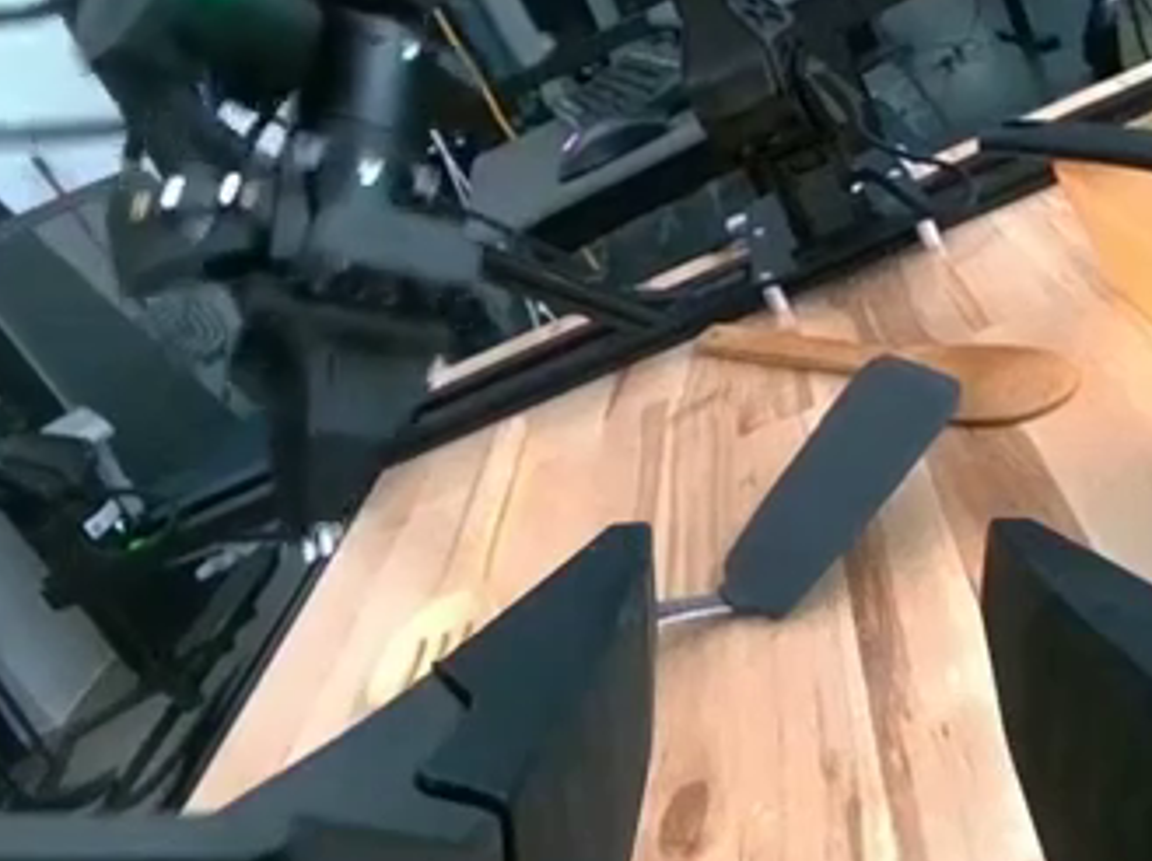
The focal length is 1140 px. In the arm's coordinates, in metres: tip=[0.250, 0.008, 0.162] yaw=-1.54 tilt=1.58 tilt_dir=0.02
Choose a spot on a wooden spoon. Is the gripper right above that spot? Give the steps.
Wooden spoon: pixel (1013, 383)
Where the gripper would land: below the picture
Offset right in the picture ≈ 0.050 m
Offset up in the picture ≈ 0.393 m
Picture right, in the arm's axes = (cos(yaw), sin(yaw)) = (cos(-1.54), sin(-1.54)) = (0.031, -1.000)
Picture up, in the arm's axes = (-sin(yaw), cos(yaw)) = (1.000, 0.031)
Move = offset right · picture right + offset up · picture up = 0.050 · (0.031, -1.000) + 0.393 · (1.000, 0.031) = (0.395, -0.038) m
Target = tip + move = (0.250, 0.008) + (0.395, -0.038) = (0.645, -0.030) m
Length of the move = √(0.395² + (-0.038)²) = 0.397 m
Lined up (within 0.02 m)? 0.397 ≥ 0.02, so no
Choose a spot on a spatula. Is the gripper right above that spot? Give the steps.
Spatula: pixel (821, 488)
Where the gripper would land: below the picture
Offset right in the picture ≈ -0.042 m
Offset up in the picture ≈ 0.322 m
Picture right, in the arm's axes = (cos(yaw), sin(yaw)) = (cos(-1.54), sin(-1.54)) = (0.031, -1.000)
Picture up, in the arm's axes = (-sin(yaw), cos(yaw)) = (1.000, 0.031)
Move = offset right · picture right + offset up · picture up = -0.042 · (0.031, -1.000) + 0.322 · (1.000, 0.031) = (0.321, 0.052) m
Target = tip + move = (0.250, 0.008) + (0.321, 0.052) = (0.571, 0.060) m
Length of the move = √(0.321² + 0.052²) = 0.325 m
Lined up (within 0.02 m)? 0.325 ≥ 0.02, so no
